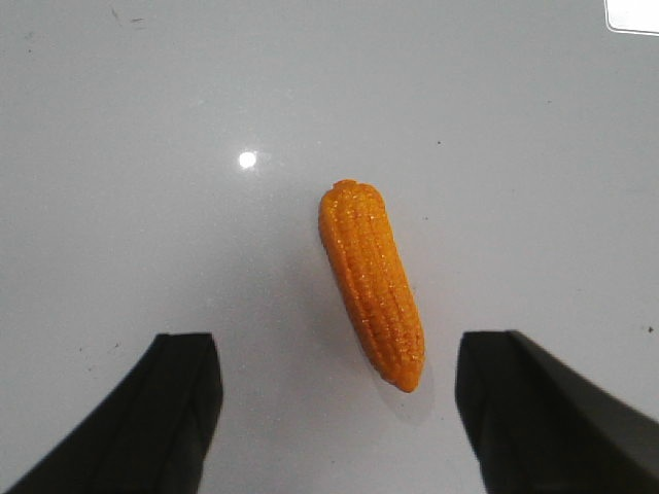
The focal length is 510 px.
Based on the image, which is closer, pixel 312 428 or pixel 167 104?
pixel 312 428

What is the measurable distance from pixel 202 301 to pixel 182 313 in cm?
1.5

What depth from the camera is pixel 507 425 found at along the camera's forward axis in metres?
0.08

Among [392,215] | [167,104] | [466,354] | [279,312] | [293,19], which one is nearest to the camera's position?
[466,354]

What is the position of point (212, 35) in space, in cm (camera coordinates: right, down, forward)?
(-9.7, -17.0, 43.5)

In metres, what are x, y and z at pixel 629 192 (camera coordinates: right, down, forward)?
(0.216, -0.030, 0.365)

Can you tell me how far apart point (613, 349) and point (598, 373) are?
0.02 meters

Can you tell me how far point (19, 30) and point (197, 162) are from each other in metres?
0.22

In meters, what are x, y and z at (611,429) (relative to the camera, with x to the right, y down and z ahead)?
(0.041, 0.028, 0.074)

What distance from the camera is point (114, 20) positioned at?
445mm

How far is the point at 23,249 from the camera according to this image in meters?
0.36

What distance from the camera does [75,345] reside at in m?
0.34

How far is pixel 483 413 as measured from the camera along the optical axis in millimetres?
95

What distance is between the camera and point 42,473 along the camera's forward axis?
71 millimetres

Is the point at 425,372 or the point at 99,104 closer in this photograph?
the point at 425,372

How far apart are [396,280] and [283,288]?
0.269 feet

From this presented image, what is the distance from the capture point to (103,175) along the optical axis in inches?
15.09

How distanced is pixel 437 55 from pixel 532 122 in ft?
0.31

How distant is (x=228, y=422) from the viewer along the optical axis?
314mm

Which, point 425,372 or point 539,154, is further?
point 539,154

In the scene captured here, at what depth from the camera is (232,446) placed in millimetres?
309

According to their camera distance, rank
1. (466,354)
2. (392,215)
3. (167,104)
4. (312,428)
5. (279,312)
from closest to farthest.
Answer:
(466,354) < (312,428) < (279,312) < (392,215) < (167,104)

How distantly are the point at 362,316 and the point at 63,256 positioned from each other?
0.22 metres
